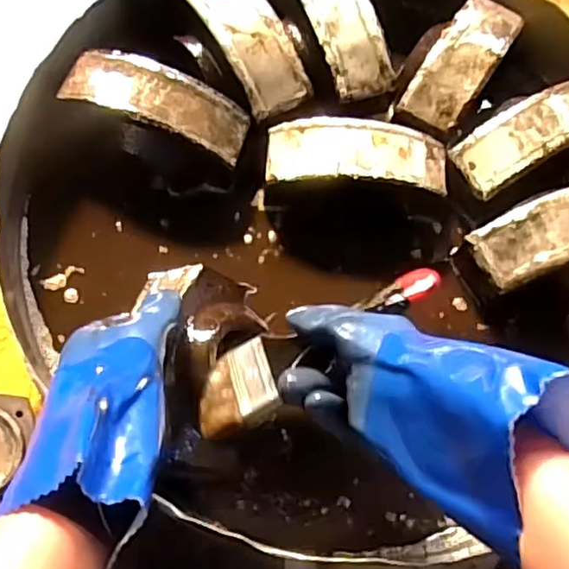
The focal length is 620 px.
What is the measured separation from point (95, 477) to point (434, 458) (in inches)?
7.41

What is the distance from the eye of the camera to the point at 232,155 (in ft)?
1.829

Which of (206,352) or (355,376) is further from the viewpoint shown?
(206,352)

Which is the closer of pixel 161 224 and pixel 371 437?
pixel 371 437

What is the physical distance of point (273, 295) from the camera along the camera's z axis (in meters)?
0.562

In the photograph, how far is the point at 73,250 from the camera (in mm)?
558

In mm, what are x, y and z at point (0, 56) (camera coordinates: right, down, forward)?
(-491, -394, 1060)

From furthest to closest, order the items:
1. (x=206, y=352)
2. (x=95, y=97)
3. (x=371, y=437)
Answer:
1. (x=95, y=97)
2. (x=206, y=352)
3. (x=371, y=437)

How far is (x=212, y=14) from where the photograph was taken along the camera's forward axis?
57.8cm

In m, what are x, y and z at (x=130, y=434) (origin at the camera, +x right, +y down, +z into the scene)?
(-0.088, 0.086, 0.354)

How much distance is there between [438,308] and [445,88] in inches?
8.18

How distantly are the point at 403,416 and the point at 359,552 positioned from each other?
0.596 feet

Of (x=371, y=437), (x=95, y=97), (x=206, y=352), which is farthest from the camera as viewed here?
(x=95, y=97)

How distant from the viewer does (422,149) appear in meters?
0.572

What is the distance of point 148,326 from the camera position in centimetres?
42.9

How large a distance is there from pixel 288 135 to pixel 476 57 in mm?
197

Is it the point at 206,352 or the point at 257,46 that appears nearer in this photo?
the point at 206,352

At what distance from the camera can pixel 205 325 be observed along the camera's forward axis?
0.501m

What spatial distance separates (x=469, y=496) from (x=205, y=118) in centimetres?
37.8

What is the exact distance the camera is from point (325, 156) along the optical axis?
55.1 centimetres

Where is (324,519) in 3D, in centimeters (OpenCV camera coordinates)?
(3.2, 18.8, 49.8)

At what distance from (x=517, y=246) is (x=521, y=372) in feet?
0.818

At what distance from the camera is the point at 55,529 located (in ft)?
1.042
